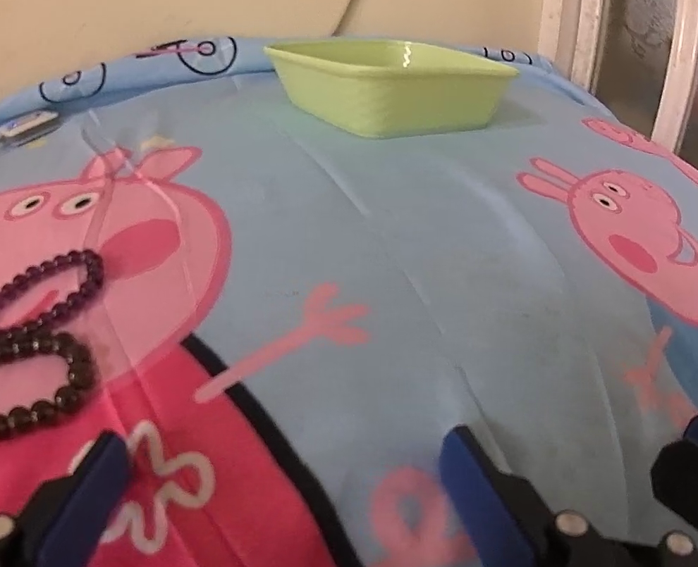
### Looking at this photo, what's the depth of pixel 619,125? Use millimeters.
Depth: 438 mm.

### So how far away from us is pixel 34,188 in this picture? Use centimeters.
Around 23.4 cm.

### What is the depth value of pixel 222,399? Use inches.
About 4.8 in from the camera.

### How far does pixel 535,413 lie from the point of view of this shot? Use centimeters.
It's 12.8 cm away.

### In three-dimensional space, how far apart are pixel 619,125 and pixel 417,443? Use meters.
Estimated: 0.515 m.

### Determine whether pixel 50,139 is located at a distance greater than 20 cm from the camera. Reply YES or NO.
YES

